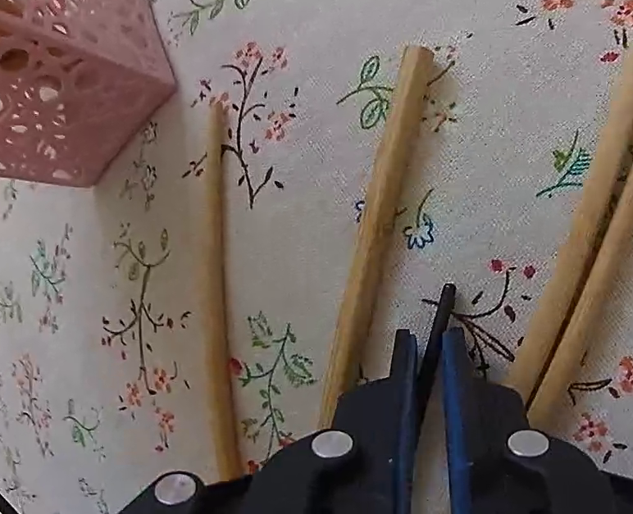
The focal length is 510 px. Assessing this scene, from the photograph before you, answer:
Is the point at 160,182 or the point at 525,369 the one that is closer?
the point at 525,369

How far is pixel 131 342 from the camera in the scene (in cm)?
19.0

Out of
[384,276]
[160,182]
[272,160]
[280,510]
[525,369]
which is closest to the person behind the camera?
[280,510]

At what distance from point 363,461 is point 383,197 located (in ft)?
0.238

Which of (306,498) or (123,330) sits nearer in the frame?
(306,498)

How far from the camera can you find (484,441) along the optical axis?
0.079 meters

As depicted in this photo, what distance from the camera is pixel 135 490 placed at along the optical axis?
19.2cm

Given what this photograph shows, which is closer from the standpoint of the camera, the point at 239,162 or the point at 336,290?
the point at 336,290

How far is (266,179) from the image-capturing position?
0.155 meters

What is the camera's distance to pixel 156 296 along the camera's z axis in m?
0.182

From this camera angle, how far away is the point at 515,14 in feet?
0.380

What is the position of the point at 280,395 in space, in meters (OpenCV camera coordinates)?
(-0.012, 0.042, 0.152)

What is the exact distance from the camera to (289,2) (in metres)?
0.155

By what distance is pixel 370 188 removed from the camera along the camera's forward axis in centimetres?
13.3

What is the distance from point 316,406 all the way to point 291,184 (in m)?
0.066

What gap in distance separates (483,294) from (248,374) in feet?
0.258

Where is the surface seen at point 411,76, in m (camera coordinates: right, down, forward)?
(0.024, -0.048, 0.127)

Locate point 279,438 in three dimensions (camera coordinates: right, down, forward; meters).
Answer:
(-0.013, 0.056, 0.152)

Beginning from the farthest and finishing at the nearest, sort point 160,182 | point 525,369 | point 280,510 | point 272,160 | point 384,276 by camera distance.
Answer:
point 160,182
point 272,160
point 384,276
point 525,369
point 280,510

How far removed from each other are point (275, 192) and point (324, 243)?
2.4 centimetres

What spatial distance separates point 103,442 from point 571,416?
190mm

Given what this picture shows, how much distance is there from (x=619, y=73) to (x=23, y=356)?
0.297 metres

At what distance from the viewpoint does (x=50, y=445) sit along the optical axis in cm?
23.2
